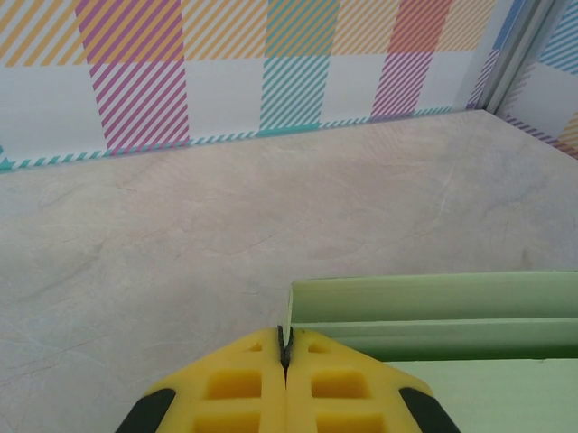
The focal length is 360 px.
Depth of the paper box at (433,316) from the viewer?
about 11.5 cm
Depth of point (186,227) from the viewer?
about 28.4 cm
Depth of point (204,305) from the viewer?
about 23.1 cm
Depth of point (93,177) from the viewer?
about 31.9 cm
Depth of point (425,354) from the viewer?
about 11.6 cm
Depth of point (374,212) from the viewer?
about 32.7 cm
